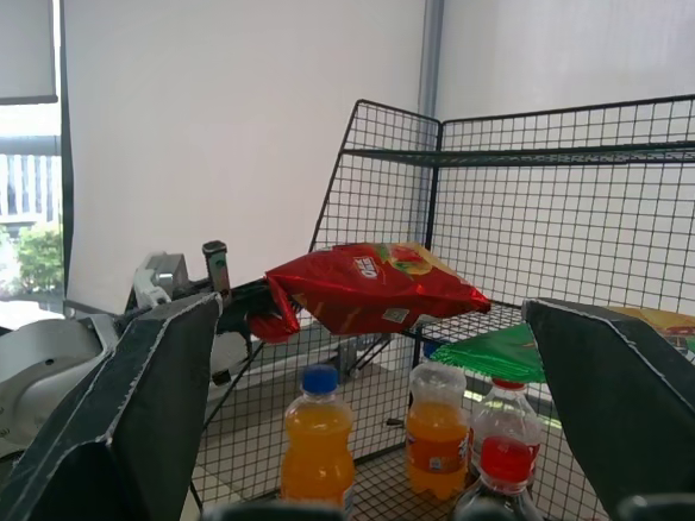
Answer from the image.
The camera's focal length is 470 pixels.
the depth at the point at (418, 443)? 442 mm
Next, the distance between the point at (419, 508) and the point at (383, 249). 258 mm
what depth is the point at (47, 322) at 252 mm
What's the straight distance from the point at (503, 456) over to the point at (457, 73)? 735 mm
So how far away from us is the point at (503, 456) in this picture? 285 mm
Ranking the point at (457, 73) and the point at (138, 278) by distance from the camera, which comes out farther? the point at (457, 73)
